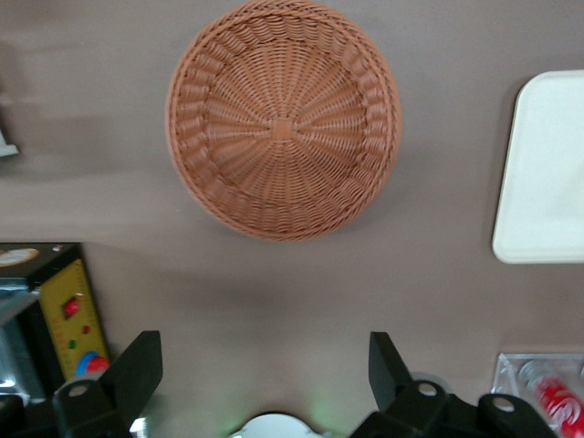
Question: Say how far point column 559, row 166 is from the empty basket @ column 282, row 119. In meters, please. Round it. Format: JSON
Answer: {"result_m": 0.39}

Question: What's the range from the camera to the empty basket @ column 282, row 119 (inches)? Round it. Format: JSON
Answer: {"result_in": 19}

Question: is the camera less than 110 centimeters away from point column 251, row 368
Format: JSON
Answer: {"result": true}

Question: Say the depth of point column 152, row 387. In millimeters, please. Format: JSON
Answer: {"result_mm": 138}

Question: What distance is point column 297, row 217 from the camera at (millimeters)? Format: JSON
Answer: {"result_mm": 504}

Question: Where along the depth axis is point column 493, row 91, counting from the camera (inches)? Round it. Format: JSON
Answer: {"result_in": 18}

